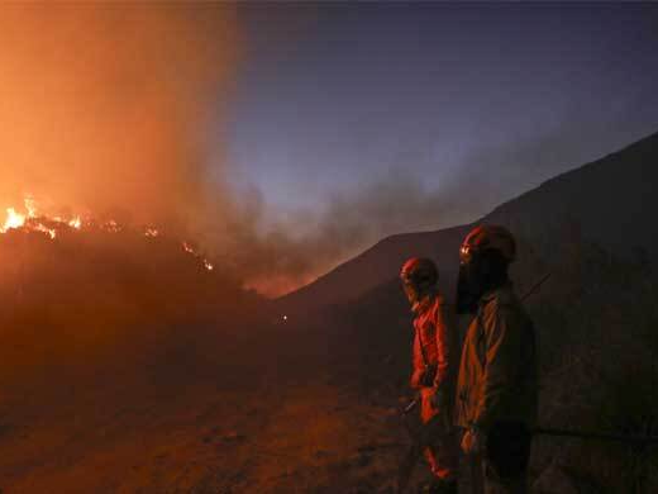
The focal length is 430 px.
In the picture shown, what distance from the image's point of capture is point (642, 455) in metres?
4.04

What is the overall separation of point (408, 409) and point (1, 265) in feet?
72.8

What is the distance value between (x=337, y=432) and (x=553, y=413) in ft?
11.3

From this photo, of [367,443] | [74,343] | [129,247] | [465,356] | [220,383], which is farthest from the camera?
[129,247]

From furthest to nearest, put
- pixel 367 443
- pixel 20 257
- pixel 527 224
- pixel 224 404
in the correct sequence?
pixel 527 224
pixel 20 257
pixel 224 404
pixel 367 443

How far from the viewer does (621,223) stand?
104 feet

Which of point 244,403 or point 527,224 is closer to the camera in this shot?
point 244,403

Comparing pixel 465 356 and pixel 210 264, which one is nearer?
pixel 465 356

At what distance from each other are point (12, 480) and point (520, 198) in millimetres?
57922

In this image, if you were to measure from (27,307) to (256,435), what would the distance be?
592 inches

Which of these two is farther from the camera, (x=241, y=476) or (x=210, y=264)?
(x=210, y=264)

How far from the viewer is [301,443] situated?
716cm

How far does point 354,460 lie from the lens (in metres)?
6.24

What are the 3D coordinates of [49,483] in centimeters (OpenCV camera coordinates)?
(-421, 356, 615)

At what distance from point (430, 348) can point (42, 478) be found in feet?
20.9

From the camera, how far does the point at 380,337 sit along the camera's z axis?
1930 centimetres

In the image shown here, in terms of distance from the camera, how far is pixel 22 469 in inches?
272

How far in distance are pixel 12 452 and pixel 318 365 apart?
30.8 feet

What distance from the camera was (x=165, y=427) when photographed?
8.63 m

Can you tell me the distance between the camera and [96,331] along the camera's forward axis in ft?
58.2

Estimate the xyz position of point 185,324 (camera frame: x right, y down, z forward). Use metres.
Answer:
(-7.50, 4.05, 21.88)

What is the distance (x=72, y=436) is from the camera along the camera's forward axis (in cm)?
841

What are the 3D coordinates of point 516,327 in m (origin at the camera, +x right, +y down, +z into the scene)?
(1.11, 0.48, 2.73)
